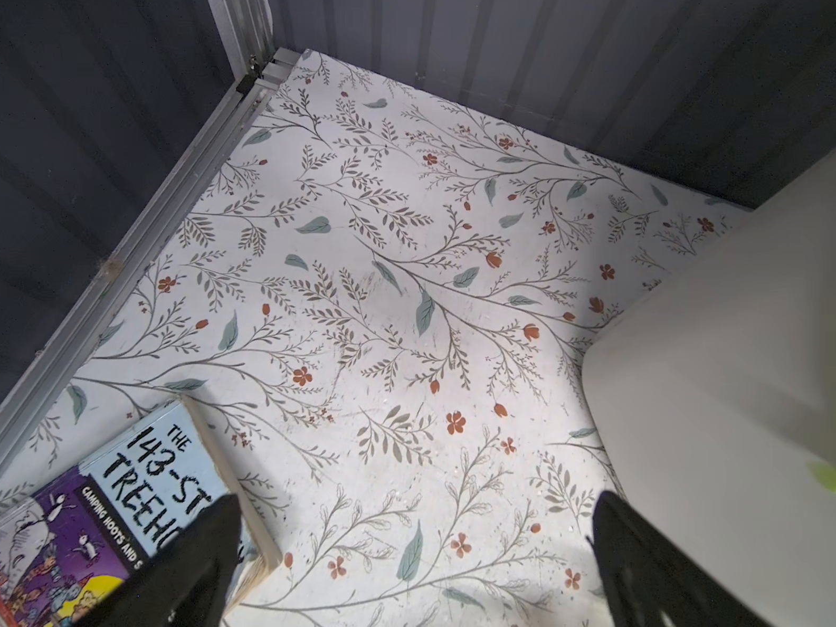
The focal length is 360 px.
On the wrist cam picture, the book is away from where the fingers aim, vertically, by 128 millimeters down.
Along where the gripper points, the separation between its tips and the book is 62 millimeters.
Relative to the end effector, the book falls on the left.
